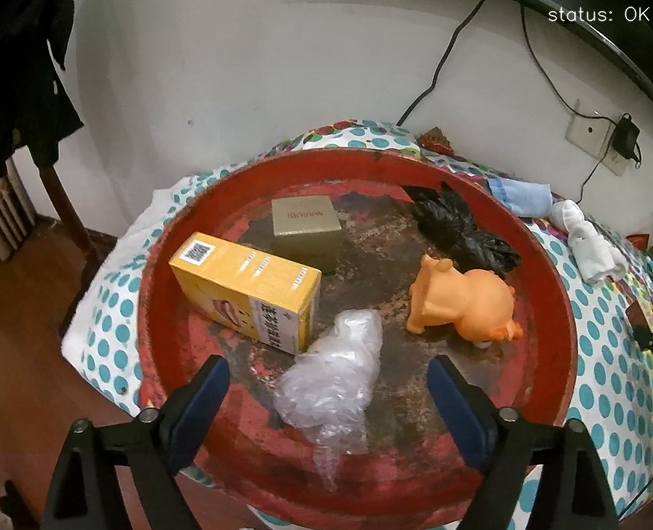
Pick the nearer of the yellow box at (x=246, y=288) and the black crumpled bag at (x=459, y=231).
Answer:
the yellow box
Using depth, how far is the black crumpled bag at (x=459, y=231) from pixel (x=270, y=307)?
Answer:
0.165 meters
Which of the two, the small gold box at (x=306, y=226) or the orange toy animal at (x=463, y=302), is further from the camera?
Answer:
the small gold box
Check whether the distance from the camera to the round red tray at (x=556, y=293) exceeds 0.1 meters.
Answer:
yes
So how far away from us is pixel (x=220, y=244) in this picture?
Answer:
0.153 meters
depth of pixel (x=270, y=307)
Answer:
0.130 meters
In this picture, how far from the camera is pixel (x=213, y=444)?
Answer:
0.104 meters
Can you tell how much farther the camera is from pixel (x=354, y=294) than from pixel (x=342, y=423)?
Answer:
0.096 meters
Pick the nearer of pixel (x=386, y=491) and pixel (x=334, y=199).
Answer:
pixel (x=386, y=491)
